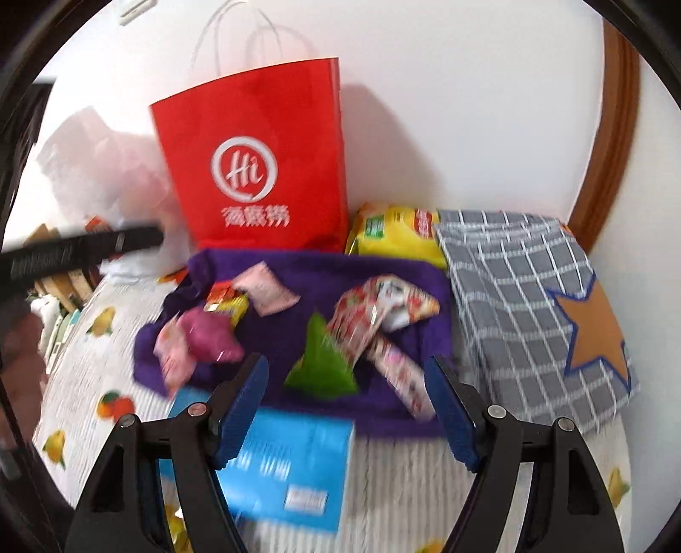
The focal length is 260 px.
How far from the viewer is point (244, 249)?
34.7 centimetres

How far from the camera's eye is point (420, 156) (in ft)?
1.14

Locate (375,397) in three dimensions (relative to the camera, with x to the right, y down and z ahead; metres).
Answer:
(0.028, 0.100, 0.228)

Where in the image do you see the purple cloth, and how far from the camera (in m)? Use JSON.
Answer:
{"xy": [307, 264], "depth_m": 0.336}

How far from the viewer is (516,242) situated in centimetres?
31.8

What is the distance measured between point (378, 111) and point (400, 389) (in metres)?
0.35

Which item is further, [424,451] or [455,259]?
[455,259]

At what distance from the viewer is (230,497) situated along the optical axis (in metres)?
0.12

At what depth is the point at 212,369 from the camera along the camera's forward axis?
0.20 m

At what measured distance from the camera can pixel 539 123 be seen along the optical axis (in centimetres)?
26.7

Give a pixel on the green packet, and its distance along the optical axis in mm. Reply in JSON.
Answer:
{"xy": [321, 362], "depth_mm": 215}

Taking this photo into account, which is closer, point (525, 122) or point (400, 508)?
point (400, 508)

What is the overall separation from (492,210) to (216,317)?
1.467 feet

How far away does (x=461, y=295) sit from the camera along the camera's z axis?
0.830ft

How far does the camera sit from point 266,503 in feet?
0.40

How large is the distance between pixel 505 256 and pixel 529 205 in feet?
0.55

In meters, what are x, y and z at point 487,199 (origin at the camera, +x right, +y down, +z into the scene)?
(0.243, -0.153, 0.382)

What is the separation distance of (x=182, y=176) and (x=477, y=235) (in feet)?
1.33

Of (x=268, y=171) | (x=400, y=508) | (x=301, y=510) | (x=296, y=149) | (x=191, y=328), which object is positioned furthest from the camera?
(x=268, y=171)
